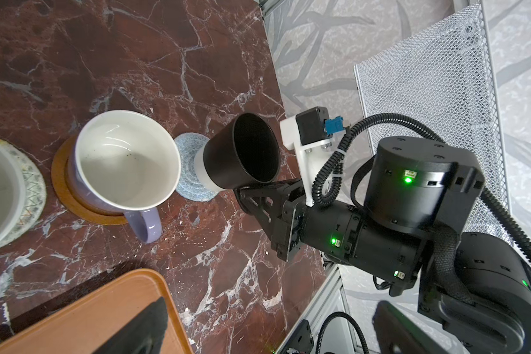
(1) For the lavender mug at [133, 140], what's the left/right correction for the gripper in millimetres?
Solution: 146 mm to the left
(2) how far to the brown coaster at [84, 212] from the fingertips
I need it in millimetres.
Solution: 246 mm
(3) Along the approach axis only, how far from the fingertips to the lavender mug at [133, 140] in millimetres?
Solution: 174 mm
